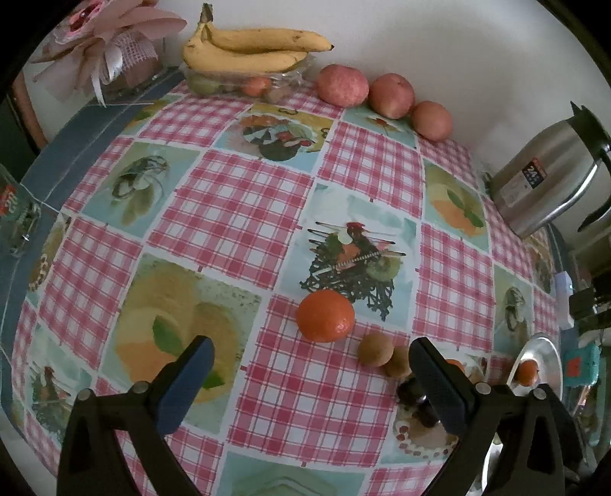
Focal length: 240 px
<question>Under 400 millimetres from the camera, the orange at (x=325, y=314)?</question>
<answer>Yes.</answer>
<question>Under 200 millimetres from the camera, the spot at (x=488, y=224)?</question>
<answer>No.</answer>
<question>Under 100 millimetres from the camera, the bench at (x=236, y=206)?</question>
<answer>No.</answer>
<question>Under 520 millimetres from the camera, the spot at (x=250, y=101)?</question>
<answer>Yes.</answer>
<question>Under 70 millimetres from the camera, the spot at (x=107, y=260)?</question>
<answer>No.</answer>
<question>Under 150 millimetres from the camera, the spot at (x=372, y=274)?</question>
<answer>No.</answer>
